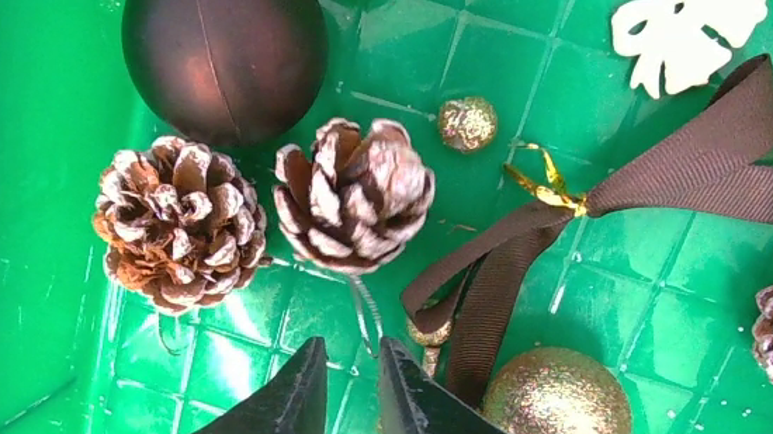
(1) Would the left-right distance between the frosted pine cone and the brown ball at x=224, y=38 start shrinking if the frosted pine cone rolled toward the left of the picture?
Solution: yes
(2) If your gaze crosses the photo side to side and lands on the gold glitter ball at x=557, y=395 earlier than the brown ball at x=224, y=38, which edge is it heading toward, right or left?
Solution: left
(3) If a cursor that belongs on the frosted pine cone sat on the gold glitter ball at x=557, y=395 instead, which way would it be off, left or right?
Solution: right
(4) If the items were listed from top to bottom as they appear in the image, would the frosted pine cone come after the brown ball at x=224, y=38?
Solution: yes
